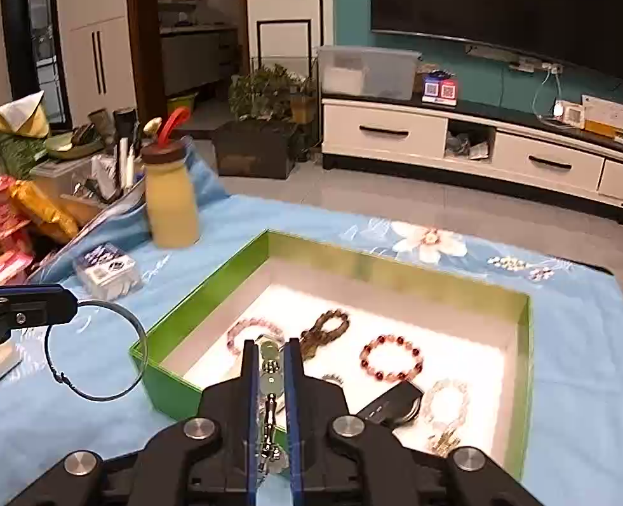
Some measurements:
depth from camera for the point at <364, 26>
Estimated at 1.80m.
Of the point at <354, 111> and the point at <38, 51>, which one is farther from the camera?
The point at <38, 51> is further.
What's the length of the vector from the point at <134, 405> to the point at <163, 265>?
Roughly 0.22m.
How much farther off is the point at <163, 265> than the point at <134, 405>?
0.18m, approximately.
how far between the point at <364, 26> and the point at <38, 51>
Roughly 3.27m in a straight line.
